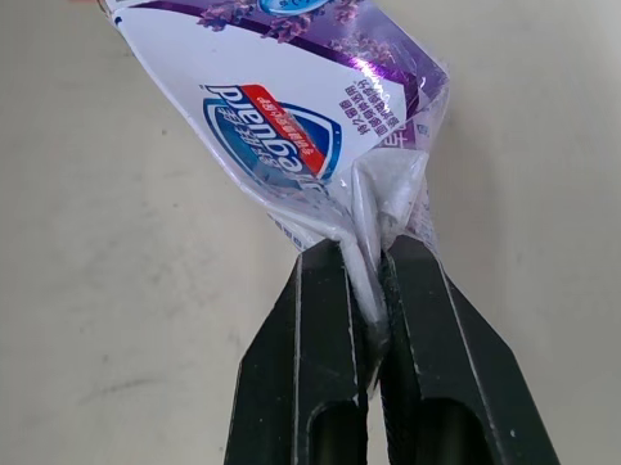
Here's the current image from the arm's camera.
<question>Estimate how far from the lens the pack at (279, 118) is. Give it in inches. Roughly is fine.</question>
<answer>Maybe 4 in.</answer>
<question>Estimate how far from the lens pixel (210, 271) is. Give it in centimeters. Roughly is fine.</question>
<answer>Roughly 15 cm from the viewpoint.</answer>
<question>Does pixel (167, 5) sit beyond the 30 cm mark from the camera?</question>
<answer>No</answer>
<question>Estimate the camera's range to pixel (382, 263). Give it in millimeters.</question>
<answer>I'd say 83 mm.</answer>
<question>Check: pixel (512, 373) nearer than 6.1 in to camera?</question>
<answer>Yes</answer>
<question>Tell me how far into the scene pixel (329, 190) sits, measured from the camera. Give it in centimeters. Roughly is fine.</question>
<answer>It's roughly 10 cm from the lens.</answer>
